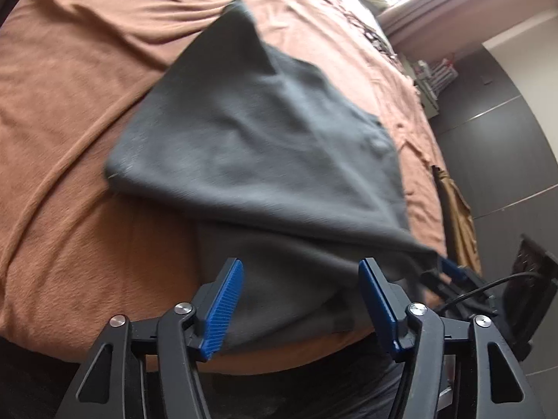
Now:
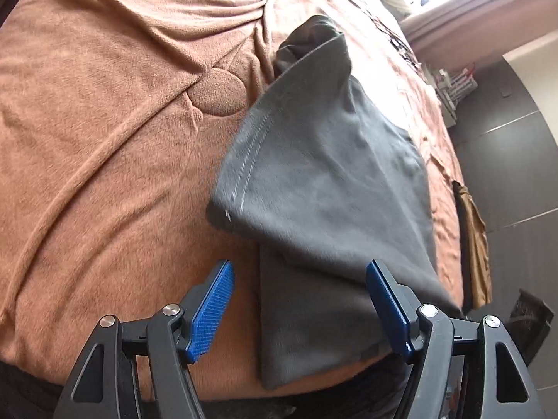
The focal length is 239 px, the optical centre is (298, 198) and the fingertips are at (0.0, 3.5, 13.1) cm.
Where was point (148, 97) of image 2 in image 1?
[123, 94]
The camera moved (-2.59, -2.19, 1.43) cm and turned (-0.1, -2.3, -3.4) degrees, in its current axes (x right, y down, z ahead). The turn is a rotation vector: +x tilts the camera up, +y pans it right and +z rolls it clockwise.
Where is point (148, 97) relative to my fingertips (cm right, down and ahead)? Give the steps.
In image 1: (123, 94)
Lens distortion: too large to triangulate
Estimated depth ~ 13.1 cm
Right of the camera ~ -10.4 cm
Down from the camera ~ -7.0 cm
Offset = (right, down, depth) - fingertips = (-10.4, -7.0, 13.1) - (0.0, 3.5, 13.1) = (-10.4, -10.5, 0.0) cm
Between the fingers? no
